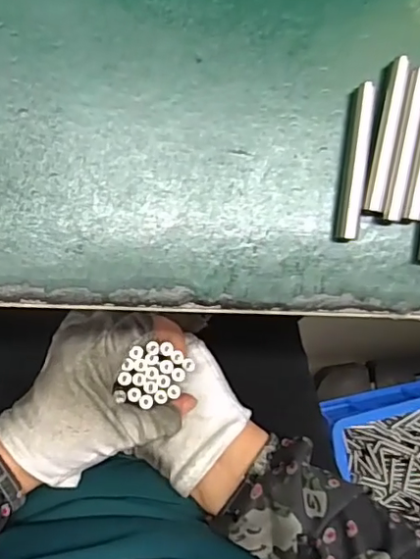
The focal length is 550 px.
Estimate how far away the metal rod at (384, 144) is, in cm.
20.2
